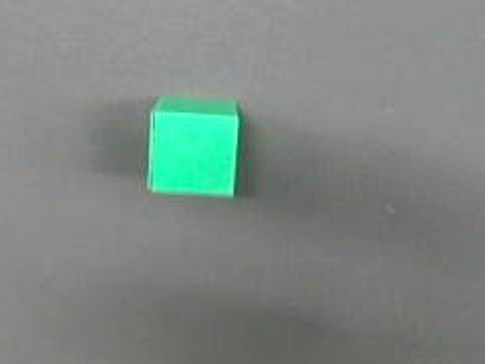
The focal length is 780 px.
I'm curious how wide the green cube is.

3.7 centimeters.

